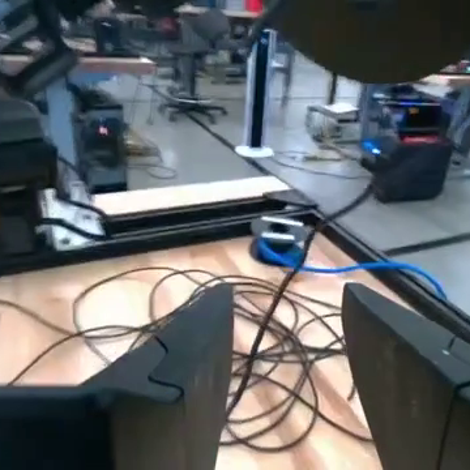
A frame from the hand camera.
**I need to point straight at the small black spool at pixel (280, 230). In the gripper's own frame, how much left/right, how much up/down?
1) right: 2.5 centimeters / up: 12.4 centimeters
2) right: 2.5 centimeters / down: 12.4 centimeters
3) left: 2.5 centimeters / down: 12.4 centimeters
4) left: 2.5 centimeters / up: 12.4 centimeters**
2

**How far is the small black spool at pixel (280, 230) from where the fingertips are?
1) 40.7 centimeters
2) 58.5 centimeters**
1

